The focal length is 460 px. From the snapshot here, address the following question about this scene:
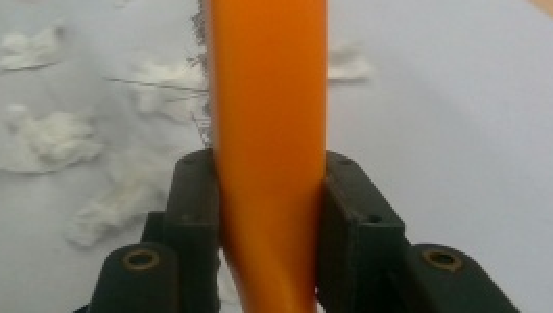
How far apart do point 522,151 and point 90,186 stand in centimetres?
23.8

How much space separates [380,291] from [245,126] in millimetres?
38

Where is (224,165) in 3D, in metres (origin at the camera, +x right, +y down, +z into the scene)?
(-0.011, 0.002, 0.090)

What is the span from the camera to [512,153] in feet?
0.89

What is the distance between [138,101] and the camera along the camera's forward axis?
25.2 centimetres

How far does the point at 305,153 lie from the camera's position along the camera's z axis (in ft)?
0.29

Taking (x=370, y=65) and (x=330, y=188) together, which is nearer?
(x=330, y=188)

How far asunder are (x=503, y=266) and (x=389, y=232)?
0.19 m

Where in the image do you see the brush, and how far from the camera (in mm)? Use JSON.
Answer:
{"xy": [263, 69], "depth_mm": 85}

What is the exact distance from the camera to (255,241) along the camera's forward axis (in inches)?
3.58

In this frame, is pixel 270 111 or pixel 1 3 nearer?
pixel 270 111

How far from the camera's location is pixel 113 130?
243 millimetres

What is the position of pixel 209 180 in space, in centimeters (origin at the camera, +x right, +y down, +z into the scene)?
(-1.4, 0.5, 9.3)

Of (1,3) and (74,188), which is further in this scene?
(1,3)

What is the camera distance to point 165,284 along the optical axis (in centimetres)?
6.4

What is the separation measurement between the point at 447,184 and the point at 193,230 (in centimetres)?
20.9

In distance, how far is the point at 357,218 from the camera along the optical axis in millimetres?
78

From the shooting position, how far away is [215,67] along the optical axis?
8.6 centimetres
